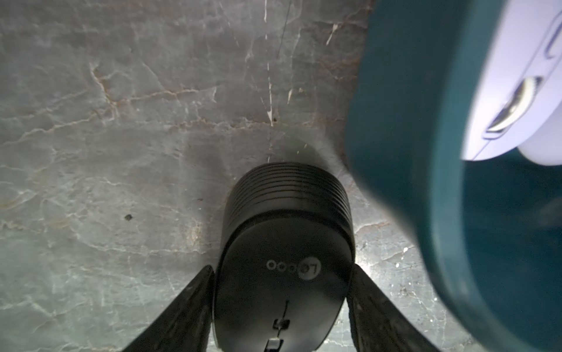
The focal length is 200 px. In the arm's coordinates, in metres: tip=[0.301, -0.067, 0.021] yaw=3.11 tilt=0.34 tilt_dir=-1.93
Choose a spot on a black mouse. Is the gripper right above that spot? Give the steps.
Black mouse: at (266, 321)
Spot straight below the gripper: (280, 279)
Gap right in the image ≈ -0.007 m
Gap up in the image ≈ -0.005 m
Image right, in the arm's axes = (cos(yaw), sin(yaw)) = (cos(3.11), sin(3.11)) = (-1.000, 0.032)
Image up, in the arm's axes = (-sin(yaw), cos(yaw)) = (-0.032, -1.000)
Move = gap right × image right + gap up × image up = -0.007 × (-1.000, 0.032) + (-0.005) × (-0.032, -1.000) = (0.007, 0.005) m
Target = tip + move = (0.301, -0.067) + (0.007, 0.005) = (0.308, -0.062) m
Length of the move = √(0.007² + 0.005²) = 0.009 m
Lined up (within 0.02 m)? 0.009 < 0.02, so yes
